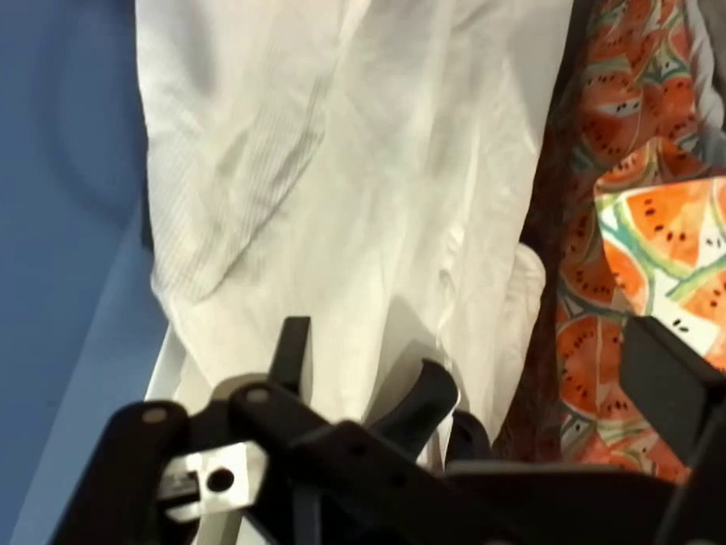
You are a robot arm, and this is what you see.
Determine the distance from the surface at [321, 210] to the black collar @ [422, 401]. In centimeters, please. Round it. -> 12 cm
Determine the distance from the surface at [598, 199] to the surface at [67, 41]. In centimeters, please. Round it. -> 34 cm
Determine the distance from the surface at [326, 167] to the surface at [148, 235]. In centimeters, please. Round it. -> 12 cm
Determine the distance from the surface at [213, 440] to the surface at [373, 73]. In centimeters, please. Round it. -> 31 cm
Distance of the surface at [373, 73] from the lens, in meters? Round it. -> 0.38 m
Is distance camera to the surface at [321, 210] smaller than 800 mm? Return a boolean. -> true
